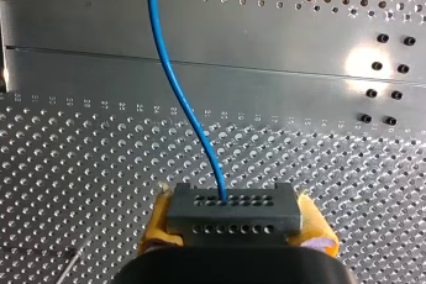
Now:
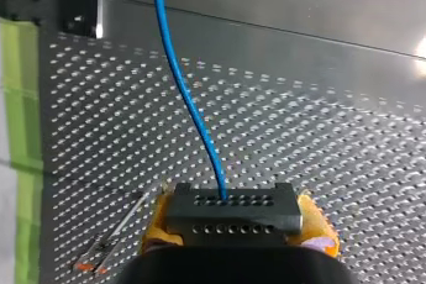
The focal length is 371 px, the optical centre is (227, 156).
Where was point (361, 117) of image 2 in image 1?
[289, 140]
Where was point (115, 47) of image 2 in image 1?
[27, 99]
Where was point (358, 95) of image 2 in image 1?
[284, 119]
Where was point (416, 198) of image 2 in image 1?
[355, 210]
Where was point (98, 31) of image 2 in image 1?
[7, 84]
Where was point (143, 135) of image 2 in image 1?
[71, 188]
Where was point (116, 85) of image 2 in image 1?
[33, 139]
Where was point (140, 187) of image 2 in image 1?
[72, 243]
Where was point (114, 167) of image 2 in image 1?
[41, 226]
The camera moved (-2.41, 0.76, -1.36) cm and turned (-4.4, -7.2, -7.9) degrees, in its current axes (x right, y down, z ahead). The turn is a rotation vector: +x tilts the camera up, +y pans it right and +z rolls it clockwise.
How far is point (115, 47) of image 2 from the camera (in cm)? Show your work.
Match in image 1: (27, 99)
Lens distortion: small
Corrected for the turn = (27, 99) rotated by (4.4, 7.2, 7.9) degrees = (92, 51)
Disparity in x = 92 - 115 = -23 px
Pixels from centre = 92 - 227 = -135 px
Depth = (focal length · move right - pixels from centre · move ahead) / disparity = (371 · (-2.41) - (-135) · (-1.36)) / (-23) = (-894.11 - 183.6) / (-23) = -1077.71 / (-23) = 46.9 cm
